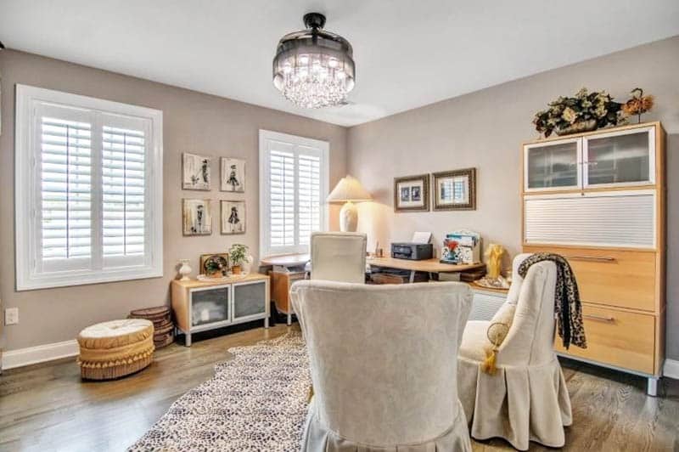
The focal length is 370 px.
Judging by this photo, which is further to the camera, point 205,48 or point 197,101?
point 197,101

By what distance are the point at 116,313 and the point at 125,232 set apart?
2.49 feet

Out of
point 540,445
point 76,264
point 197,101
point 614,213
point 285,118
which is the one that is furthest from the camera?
point 285,118

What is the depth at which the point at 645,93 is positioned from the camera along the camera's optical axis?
283 centimetres

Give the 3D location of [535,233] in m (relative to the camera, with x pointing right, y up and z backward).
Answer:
(1.61, -0.06, -3.00)

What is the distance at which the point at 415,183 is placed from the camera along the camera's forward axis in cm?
441

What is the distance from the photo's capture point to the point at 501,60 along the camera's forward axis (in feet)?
10.1

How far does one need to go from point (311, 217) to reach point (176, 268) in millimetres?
1788

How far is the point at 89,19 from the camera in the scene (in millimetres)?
2453

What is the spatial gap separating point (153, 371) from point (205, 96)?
2.73 metres

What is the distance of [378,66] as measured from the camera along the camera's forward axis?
10.5 feet

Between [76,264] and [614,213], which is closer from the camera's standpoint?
[614,213]

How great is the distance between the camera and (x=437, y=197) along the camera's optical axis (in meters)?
4.19

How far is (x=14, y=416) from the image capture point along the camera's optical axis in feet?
7.24

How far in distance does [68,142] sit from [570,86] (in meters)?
4.34

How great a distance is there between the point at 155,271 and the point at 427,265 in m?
2.66

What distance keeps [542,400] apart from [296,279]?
107 inches

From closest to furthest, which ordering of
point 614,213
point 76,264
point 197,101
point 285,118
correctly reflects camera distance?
point 614,213
point 76,264
point 197,101
point 285,118

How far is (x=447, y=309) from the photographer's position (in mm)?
1295

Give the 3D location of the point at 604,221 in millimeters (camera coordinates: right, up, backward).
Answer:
(1922, 34, -2656)

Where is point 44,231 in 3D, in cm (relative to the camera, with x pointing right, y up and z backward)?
(-243, -5, -302)

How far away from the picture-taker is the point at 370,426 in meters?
1.32

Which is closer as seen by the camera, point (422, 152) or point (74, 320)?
point (74, 320)
